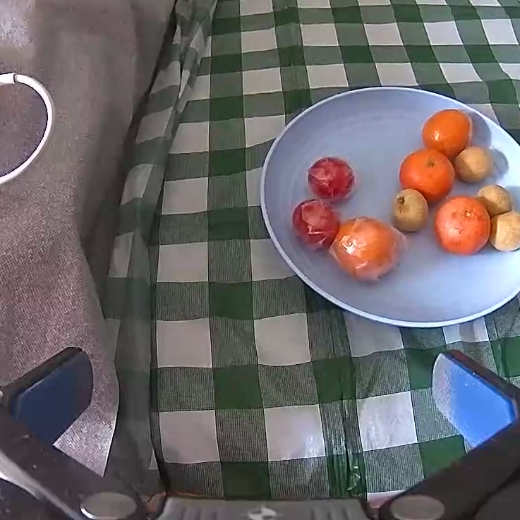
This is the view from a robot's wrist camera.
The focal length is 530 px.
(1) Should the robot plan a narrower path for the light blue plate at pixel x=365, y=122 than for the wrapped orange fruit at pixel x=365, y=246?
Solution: No
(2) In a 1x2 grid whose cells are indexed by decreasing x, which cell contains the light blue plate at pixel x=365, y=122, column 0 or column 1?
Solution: Column 0
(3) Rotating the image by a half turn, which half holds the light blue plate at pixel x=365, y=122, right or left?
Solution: Left
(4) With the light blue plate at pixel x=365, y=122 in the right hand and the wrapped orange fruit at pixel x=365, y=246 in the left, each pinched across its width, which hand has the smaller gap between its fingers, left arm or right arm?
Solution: Left arm
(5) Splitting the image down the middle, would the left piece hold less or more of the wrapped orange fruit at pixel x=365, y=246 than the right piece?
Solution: Less
